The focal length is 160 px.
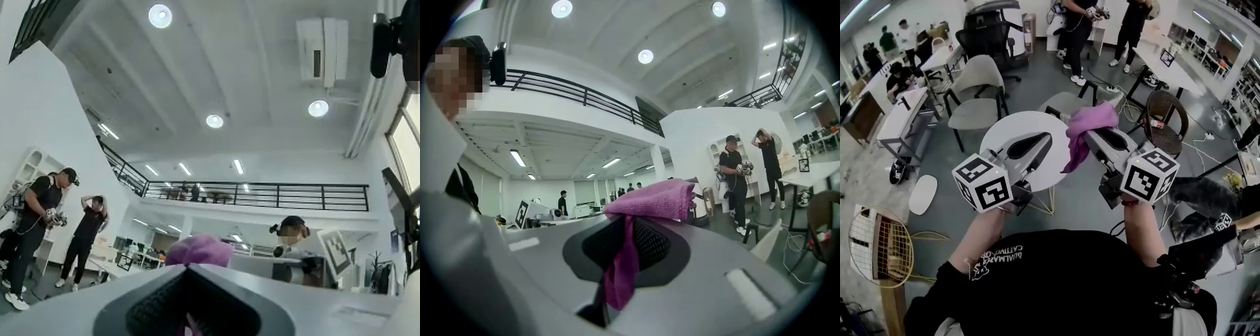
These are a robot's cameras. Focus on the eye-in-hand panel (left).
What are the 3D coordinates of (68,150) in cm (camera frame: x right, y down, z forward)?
(-306.7, -46.7, 284.2)

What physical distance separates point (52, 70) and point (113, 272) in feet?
14.31

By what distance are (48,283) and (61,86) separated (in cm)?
412.4

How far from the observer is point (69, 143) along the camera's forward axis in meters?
2.88

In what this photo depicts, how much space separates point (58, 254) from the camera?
2.29m

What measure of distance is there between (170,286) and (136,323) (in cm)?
3.1

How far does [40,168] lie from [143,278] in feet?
12.81

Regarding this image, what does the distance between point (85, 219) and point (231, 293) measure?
3.12 meters

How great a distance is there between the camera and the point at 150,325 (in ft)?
0.19

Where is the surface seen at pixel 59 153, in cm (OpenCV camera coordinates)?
(-314.0, -38.9, 264.9)

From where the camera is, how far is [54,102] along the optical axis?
8.406 ft

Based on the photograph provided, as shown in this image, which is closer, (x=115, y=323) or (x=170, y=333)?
(x=115, y=323)

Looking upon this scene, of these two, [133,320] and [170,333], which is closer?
[133,320]

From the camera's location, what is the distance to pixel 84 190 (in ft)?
10.40

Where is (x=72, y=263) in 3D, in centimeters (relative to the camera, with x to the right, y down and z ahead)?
(-234.5, 163.2, 196.9)

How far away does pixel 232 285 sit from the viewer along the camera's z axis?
7.1cm

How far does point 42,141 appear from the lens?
2313 mm

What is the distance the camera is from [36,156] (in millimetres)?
2188

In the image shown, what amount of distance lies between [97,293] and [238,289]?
66 millimetres

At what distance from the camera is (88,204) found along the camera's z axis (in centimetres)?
239.6
